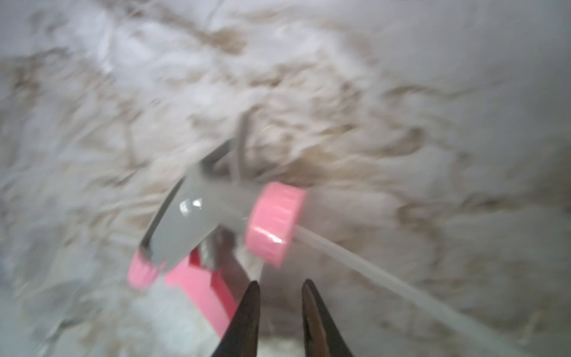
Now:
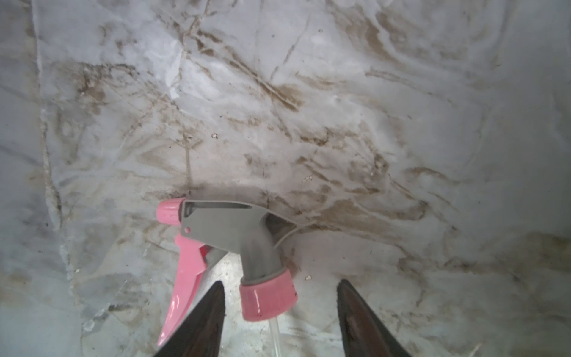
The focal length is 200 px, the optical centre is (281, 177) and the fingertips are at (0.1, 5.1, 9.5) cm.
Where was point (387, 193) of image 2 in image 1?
[365, 127]
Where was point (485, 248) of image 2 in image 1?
[514, 173]
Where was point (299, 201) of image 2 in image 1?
[258, 158]
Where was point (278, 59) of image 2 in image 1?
[212, 3]
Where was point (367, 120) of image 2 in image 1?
[325, 45]
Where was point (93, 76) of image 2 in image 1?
[27, 69]
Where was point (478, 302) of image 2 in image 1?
[522, 250]
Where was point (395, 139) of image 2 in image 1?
[363, 60]
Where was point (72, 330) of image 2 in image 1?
out of view
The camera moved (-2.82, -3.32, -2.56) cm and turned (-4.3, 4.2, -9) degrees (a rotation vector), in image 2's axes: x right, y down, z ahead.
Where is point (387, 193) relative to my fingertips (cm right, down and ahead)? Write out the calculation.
In image 1: (365, 127)
Lens distortion: small
Without the rotation = (365, 127) rotated by (4.3, -4.2, 9) degrees = (357, 125)
Parallax in y = 125 - 193 = -68 px
Pixels from centre = 125 - 177 = -52 px
Depth = (focal length · move down - pixels from centre · move ahead) / parallax = (200 · (-3.32) - (-52) · (-2.56)) / (-68) = (-664 - 133.12) / (-68) = -797.12 / (-68) = 11.7 cm
Right of the camera = (x - centre x) · depth / focal length = (387 - 281) · 11.7 / 200 = 6.2 cm
Down from the camera = (y - centre y) · depth / focal length = (193 - 177) · 11.7 / 200 = 0.9 cm
Offset = (right, down, depth) - fingertips = (6.2, 0.9, 11.7) - (0.1, 5.1, 9.5) = (6.1, -4.2, 2.2) cm
Between the fingers? no
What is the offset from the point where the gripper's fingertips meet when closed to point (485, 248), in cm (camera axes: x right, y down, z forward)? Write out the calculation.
In image 1: (514, 173)
Lens distortion: small, but non-square pixels can throw off triangulation
Estimated depth ≈ 12.2 cm
Right of the camera ≈ 12.5 cm
Down from the camera ≈ 4.0 cm
Offset = (right, down, depth) - fingertips = (12.5, 4.0, 12.2) - (0.1, 5.1, 9.5) = (12.4, -1.1, 2.7) cm
Between the fingers? no
